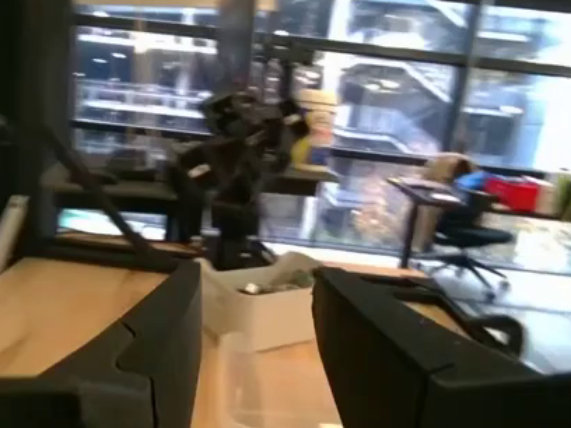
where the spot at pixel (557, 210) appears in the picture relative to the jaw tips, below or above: Above.
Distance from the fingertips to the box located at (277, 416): 40 centimeters.
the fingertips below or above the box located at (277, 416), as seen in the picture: Above.
